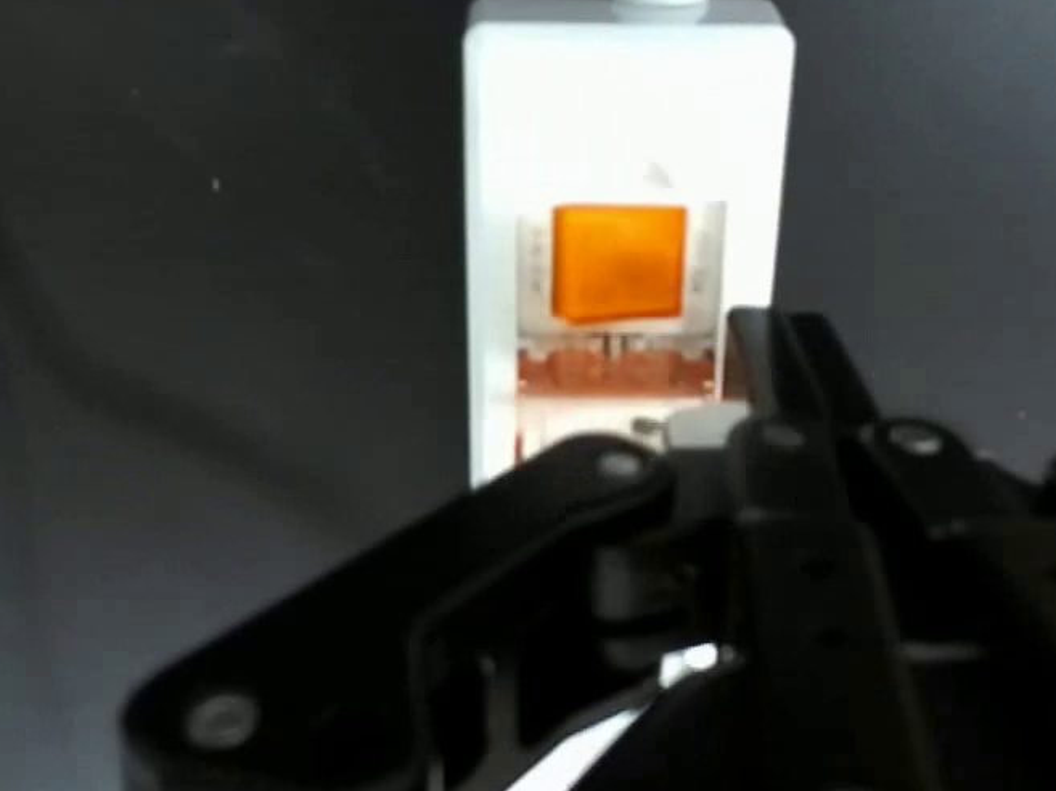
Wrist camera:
| estimated width of the orange button | 0.02 m |
| the orange button z-depth | 0.18 m |
